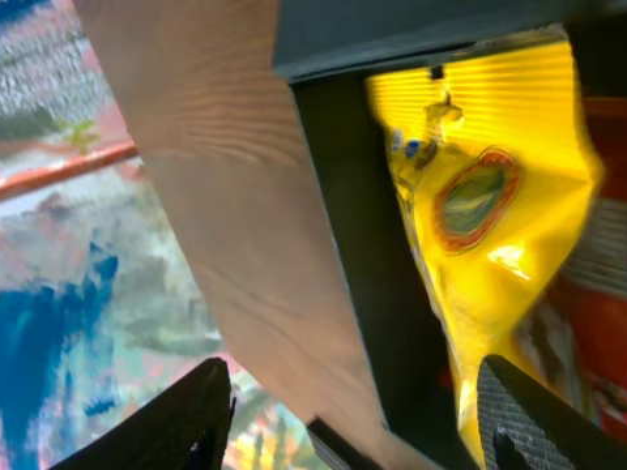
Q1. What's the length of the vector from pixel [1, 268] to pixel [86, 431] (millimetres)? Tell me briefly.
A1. Straight-line distance, pixel [1, 268] to pixel [86, 431]: 444 mm.

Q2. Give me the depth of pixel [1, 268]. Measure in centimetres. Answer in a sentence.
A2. In this image, the depth of pixel [1, 268] is roughly 90.6 cm.

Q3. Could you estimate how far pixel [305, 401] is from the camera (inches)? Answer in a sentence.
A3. The estimated depth of pixel [305, 401] from the camera is 24.5 in.

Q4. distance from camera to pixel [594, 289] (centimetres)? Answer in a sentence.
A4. The camera sees pixel [594, 289] at a depth of 13.4 cm.

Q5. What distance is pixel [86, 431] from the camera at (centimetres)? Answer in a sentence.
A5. From where the picture was taken, pixel [86, 431] is about 106.2 cm away.

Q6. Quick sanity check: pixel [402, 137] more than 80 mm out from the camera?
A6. Yes.

